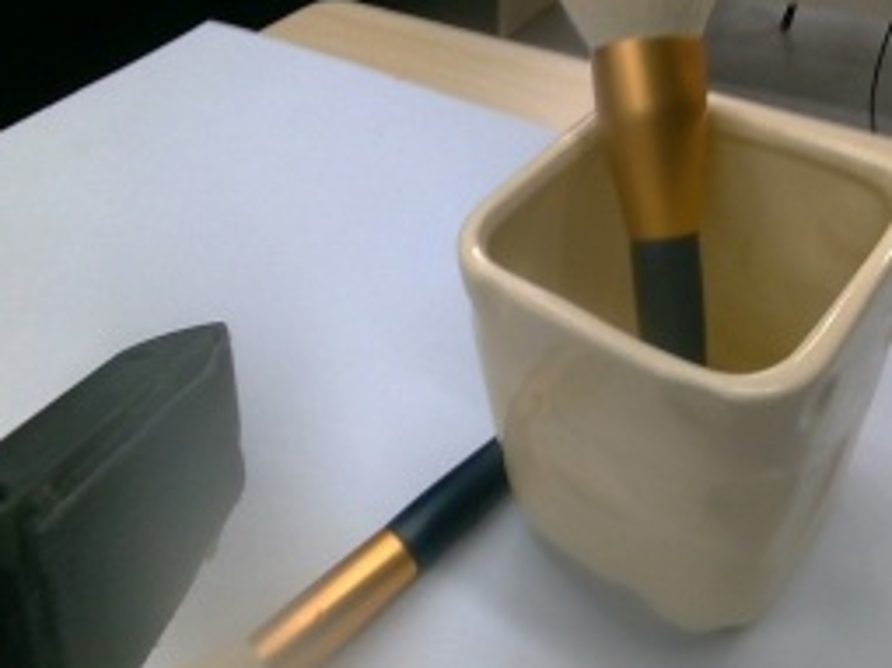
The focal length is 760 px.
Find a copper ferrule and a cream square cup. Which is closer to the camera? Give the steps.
Copper ferrule: pixel (648, 68), depth ≈ 16.7 cm
Cream square cup: pixel (673, 456), depth ≈ 14.5 cm
Depths: 14.5 < 16.7
Closer to the camera: cream square cup
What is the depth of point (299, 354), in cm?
29.4
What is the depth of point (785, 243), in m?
0.193
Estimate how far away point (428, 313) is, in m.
0.302
